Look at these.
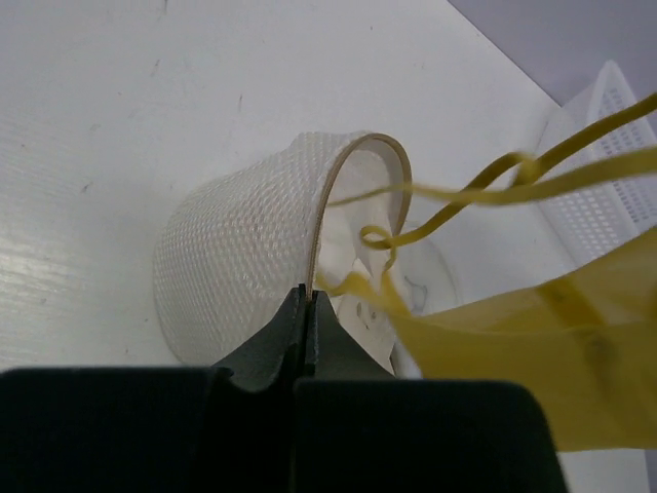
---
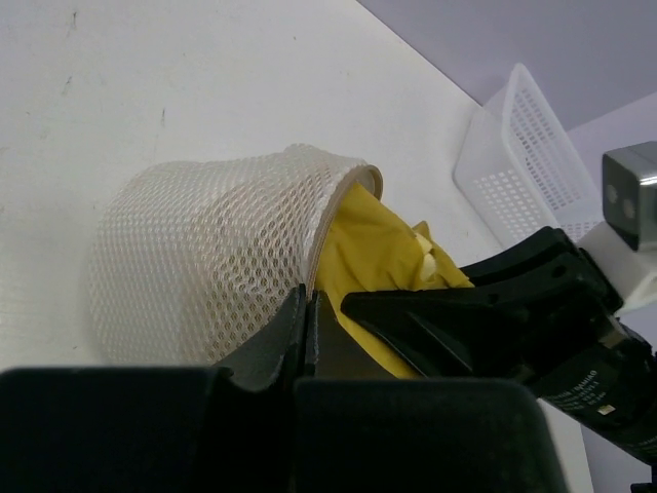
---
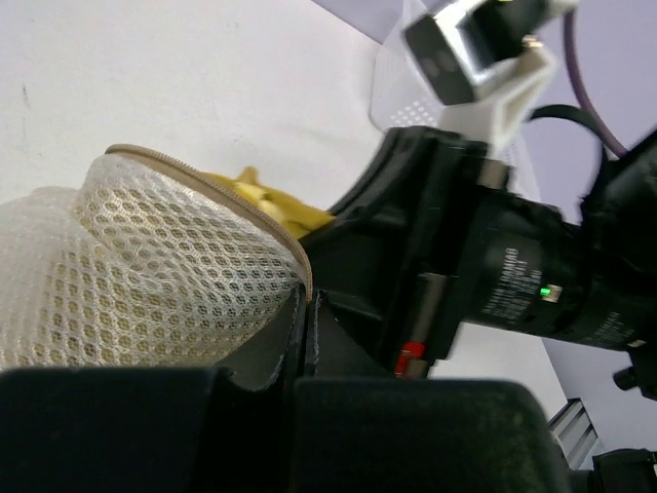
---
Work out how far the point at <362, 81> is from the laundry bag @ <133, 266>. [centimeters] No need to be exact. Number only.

57

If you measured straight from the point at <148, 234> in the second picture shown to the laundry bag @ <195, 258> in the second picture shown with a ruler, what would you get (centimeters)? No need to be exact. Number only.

3

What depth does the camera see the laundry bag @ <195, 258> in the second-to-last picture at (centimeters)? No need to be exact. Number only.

16

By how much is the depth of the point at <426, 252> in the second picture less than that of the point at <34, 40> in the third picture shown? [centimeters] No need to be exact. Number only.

7

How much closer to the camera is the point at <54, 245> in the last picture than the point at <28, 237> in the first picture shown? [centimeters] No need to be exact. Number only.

9

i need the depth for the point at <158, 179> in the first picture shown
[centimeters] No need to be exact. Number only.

27

